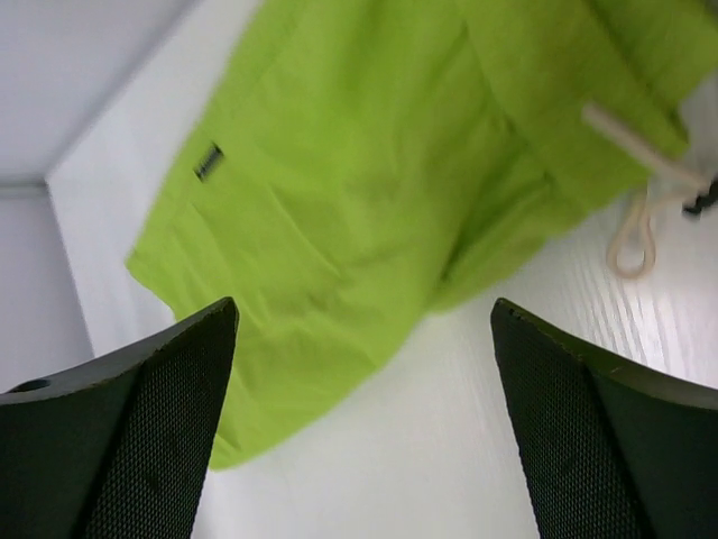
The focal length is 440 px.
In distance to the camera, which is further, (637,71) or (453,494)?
(453,494)

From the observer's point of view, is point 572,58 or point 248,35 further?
point 248,35

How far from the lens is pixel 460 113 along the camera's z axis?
9.99 inches

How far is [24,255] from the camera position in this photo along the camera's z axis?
746 mm

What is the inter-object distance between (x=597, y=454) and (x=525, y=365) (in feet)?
0.115

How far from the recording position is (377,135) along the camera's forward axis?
0.972 ft

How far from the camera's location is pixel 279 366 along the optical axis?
403 mm

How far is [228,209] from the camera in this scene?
1.364 ft

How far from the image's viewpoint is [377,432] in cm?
36.9

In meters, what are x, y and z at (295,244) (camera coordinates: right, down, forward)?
(-0.063, -0.024, 0.373)

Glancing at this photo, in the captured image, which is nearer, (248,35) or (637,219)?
(637,219)

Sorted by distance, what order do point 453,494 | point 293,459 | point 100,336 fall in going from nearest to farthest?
point 453,494
point 293,459
point 100,336

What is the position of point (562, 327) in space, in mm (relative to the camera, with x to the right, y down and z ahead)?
(118, 33, 261)

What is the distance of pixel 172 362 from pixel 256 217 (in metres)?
0.315

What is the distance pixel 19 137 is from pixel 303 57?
421 millimetres

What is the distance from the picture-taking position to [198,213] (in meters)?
0.446

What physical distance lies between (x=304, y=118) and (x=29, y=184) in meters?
0.557

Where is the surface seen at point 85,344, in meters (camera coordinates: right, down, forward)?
(-0.526, 0.133, 0.790)

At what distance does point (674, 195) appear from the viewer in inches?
8.53

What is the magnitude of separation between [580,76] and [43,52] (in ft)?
1.467

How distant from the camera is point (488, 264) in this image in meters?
0.266

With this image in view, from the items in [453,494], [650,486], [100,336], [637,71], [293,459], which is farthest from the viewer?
[100,336]

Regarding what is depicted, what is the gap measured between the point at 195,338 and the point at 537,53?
0.214 metres
